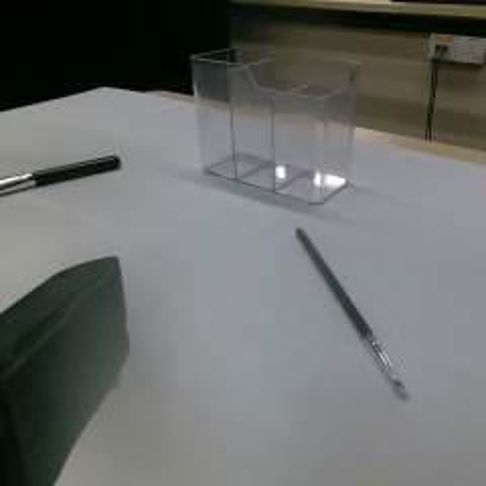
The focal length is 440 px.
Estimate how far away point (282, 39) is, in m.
1.598
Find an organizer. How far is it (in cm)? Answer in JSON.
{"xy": [274, 96], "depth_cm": 32.0}
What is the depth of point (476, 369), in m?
0.207
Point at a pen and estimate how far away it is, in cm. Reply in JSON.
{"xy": [361, 325], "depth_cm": 22.8}
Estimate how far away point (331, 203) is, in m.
0.352
